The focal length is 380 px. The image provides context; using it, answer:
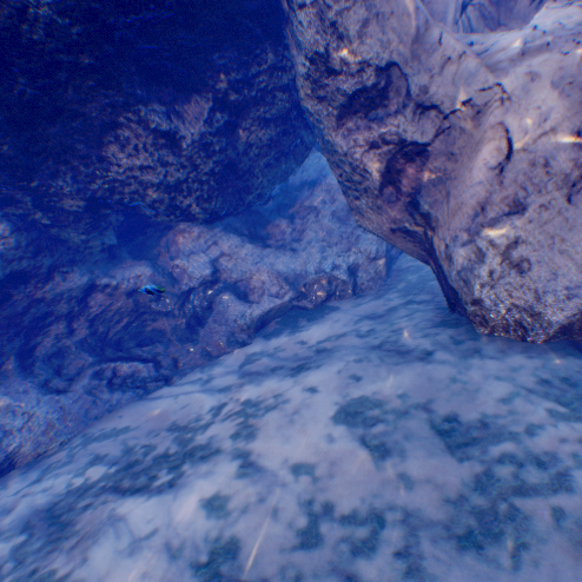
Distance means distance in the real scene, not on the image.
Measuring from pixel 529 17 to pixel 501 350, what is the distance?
4543 mm

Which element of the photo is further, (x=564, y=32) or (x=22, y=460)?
(x=22, y=460)

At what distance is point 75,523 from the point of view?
10.2ft

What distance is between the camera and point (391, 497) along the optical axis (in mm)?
2434

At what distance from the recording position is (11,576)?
2.78 metres

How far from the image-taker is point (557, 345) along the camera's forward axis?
3.53 meters

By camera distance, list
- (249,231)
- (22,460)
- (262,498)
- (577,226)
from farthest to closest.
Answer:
(249,231), (22,460), (577,226), (262,498)

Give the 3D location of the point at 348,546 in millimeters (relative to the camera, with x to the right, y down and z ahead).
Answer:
(359, 1593, 2216)

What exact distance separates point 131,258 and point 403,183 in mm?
4571

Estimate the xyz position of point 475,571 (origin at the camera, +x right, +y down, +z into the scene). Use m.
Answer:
(1.07, 1.63, 2.00)

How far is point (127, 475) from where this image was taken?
3.53 m

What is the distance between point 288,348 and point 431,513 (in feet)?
10.3

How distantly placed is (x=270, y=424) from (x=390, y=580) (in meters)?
1.65

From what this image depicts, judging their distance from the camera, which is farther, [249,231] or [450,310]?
[249,231]

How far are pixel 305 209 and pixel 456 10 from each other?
3.66 m

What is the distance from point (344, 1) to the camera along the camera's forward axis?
3.94 m

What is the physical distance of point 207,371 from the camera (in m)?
5.49

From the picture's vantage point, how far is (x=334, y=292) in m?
6.56

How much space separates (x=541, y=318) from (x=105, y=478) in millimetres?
4510

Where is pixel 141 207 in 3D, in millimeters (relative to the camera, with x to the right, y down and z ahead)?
(-2007, -1107, 5382)

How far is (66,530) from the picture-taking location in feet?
10.0

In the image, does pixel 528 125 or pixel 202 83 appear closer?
pixel 528 125

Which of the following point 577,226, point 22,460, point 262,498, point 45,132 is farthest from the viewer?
point 22,460
